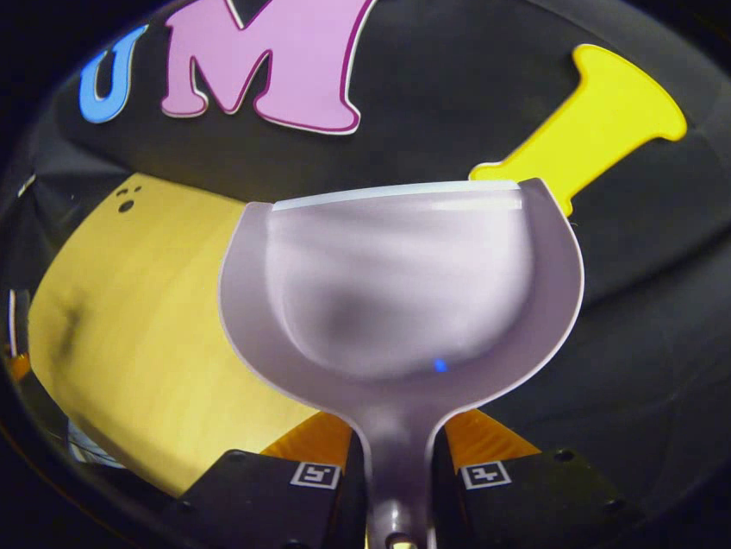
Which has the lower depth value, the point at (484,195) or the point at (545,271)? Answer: the point at (545,271)
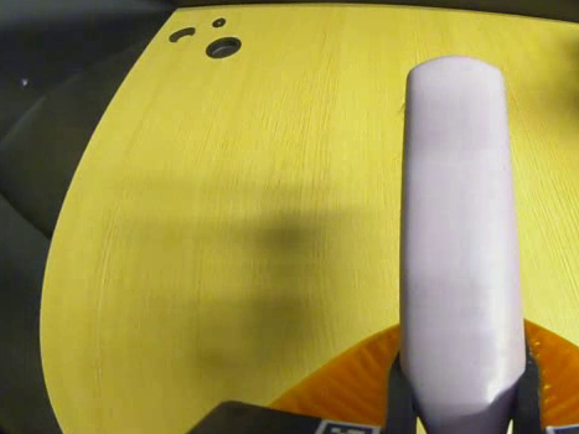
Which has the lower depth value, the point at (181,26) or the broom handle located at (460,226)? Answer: the broom handle located at (460,226)
